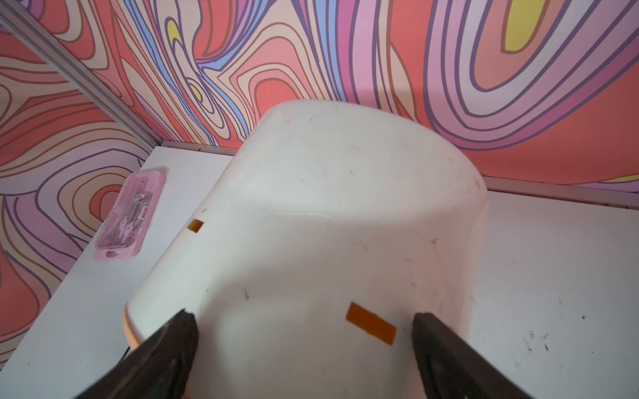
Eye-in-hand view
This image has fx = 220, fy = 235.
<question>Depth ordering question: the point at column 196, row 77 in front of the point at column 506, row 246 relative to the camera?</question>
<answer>No.</answer>
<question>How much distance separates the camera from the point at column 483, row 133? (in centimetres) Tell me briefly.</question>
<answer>About 31.8 cm from the camera.</answer>
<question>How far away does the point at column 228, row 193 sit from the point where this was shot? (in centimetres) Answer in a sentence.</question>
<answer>Its depth is about 13.4 cm.</answer>
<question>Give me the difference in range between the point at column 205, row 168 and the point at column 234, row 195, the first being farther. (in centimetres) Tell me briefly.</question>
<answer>Close to 39.2 cm.</answer>
